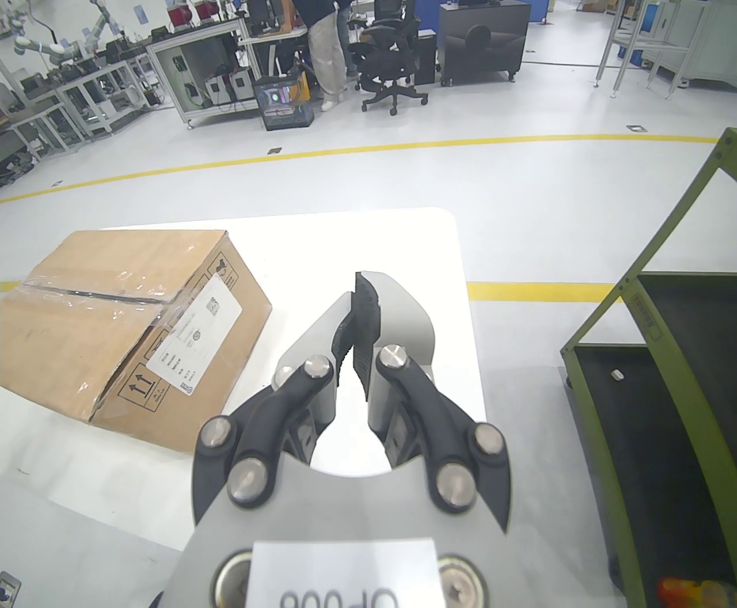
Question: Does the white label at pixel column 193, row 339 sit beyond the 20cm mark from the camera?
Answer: Yes.

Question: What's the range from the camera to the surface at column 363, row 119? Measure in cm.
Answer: 248.9cm.

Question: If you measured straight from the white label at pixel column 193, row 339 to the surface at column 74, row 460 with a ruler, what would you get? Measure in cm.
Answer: 27.0cm.

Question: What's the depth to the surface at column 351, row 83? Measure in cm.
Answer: 312.1cm.

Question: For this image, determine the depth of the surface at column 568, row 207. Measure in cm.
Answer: 138.2cm.

